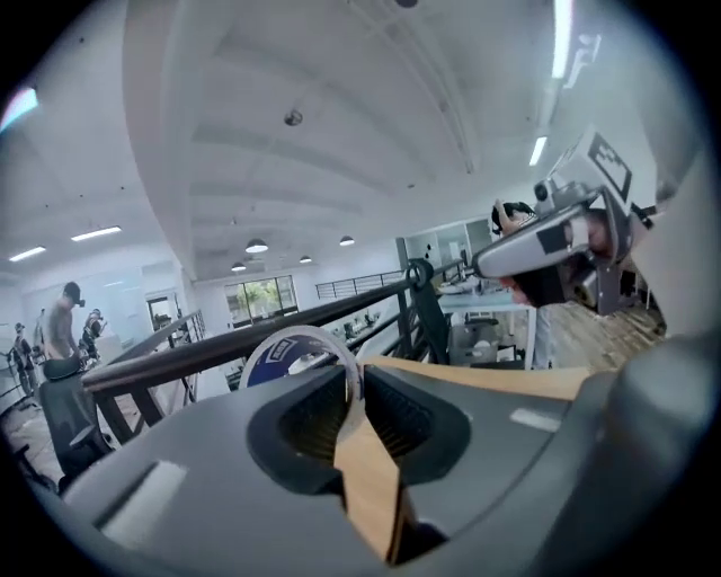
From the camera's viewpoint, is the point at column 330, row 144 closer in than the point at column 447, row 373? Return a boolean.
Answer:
false
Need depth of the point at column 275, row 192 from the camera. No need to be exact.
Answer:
roughly 3.9m
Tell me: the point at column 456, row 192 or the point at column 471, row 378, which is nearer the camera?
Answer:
the point at column 471, row 378
